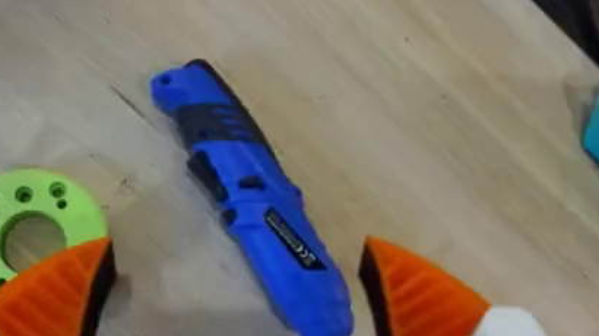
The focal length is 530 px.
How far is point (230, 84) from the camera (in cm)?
37.8
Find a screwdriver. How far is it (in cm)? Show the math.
Pixel: (256, 222)
Edge pixels: (225, 230), (297, 188)
Size in the image = √((297 - 225)² + (230 - 188)²) = 83 px
Real size ≈ 5.1 cm
Depth = focal length · real size / size in the image = 530 · 5.1 / 83 = 32.6 cm
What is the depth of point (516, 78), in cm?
44.4
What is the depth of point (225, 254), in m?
0.359
